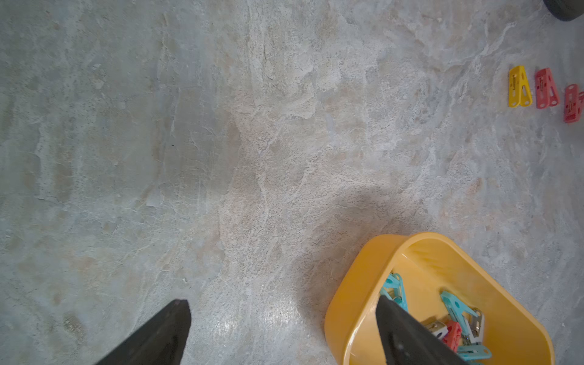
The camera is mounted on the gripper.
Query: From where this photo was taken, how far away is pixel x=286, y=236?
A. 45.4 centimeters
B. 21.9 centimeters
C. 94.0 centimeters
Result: B
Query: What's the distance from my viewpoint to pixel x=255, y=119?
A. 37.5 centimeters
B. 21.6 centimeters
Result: B
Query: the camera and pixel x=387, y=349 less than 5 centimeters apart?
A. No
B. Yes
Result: A
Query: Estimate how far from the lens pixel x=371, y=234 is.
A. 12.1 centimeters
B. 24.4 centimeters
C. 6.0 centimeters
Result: B
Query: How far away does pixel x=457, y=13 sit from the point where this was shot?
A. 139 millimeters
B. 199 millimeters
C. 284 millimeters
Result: C
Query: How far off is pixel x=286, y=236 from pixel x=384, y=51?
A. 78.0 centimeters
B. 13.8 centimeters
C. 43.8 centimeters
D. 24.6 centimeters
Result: D
